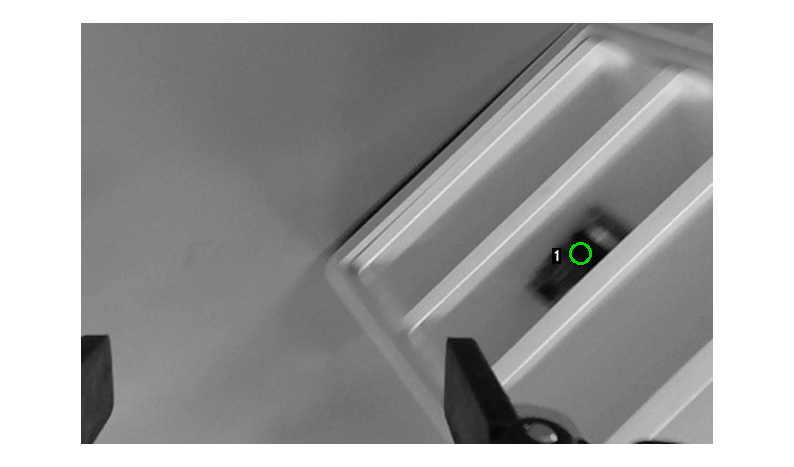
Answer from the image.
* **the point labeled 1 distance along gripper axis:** 24 cm
